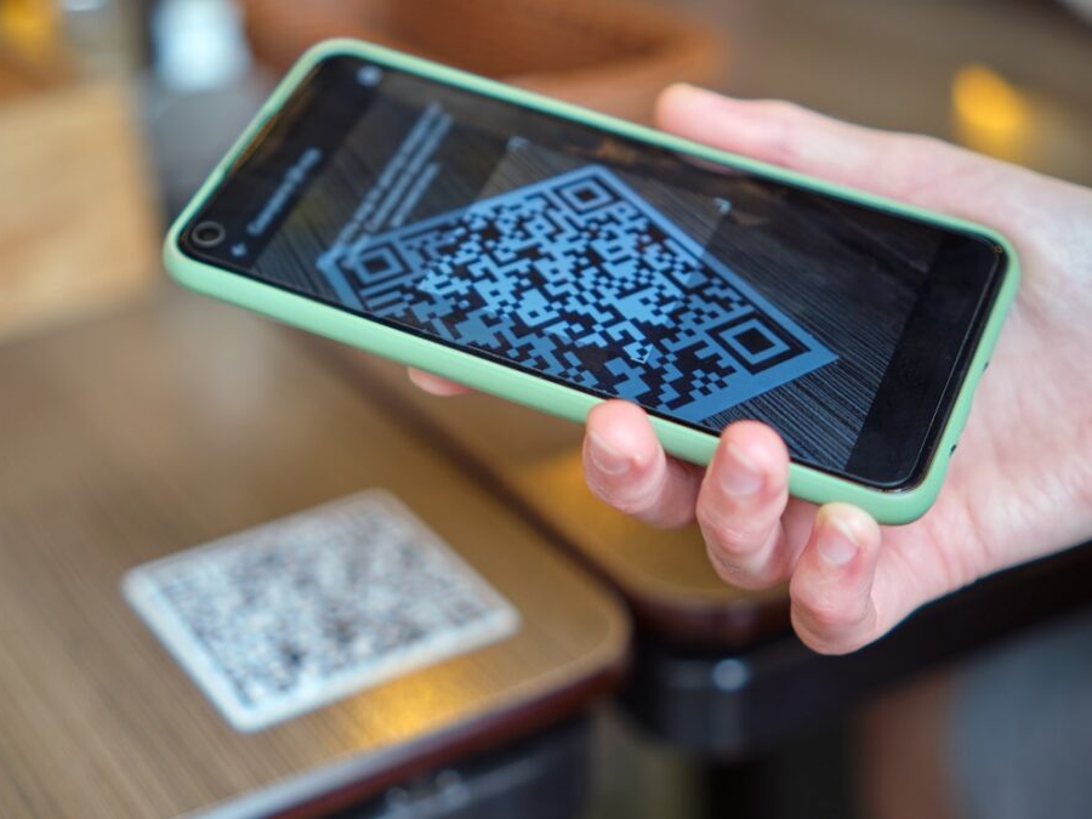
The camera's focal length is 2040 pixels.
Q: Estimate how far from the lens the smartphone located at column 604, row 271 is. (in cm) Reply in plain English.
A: The camera sees the smartphone located at column 604, row 271 at a depth of 38.1 cm.
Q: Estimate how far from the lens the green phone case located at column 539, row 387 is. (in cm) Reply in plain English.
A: The camera sees the green phone case located at column 539, row 387 at a depth of 36.0 cm.
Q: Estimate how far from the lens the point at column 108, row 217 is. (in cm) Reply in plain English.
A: The camera sees the point at column 108, row 217 at a depth of 55.1 cm.
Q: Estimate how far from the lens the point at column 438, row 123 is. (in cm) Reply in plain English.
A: The camera sees the point at column 438, row 123 at a depth of 40.7 cm.
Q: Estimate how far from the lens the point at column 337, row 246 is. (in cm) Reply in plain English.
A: The camera sees the point at column 337, row 246 at a depth of 38.2 cm.
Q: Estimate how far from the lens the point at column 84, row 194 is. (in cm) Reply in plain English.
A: The camera sees the point at column 84, row 194 at a depth of 54.5 cm.
